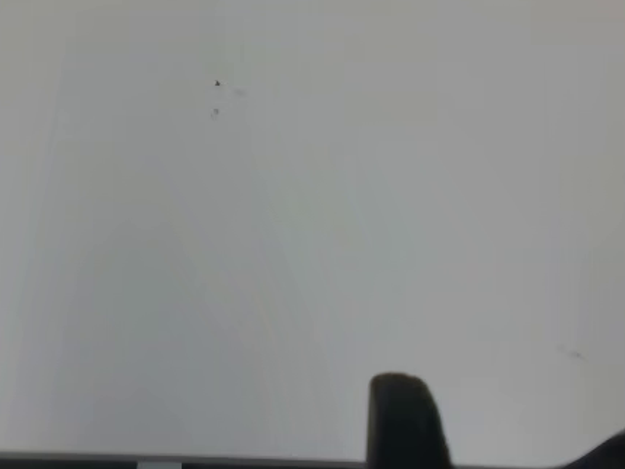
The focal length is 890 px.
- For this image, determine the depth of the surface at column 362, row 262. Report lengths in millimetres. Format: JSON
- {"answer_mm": 502}
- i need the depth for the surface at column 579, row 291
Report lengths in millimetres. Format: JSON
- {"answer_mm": 502}
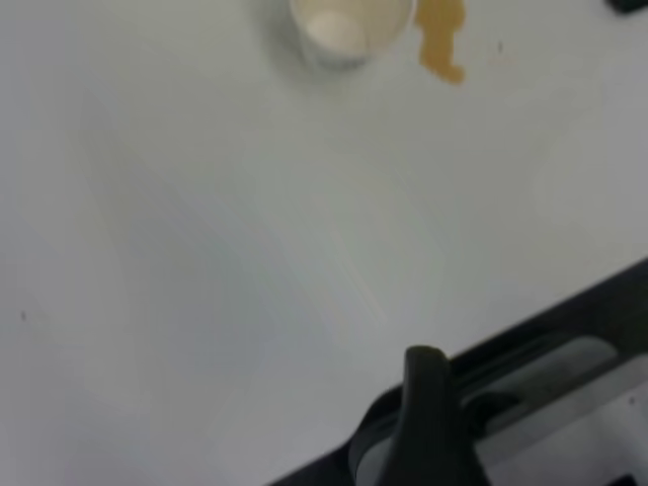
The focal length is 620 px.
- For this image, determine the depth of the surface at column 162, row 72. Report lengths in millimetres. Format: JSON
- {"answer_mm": 528}
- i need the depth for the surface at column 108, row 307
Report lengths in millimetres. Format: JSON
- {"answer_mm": 517}
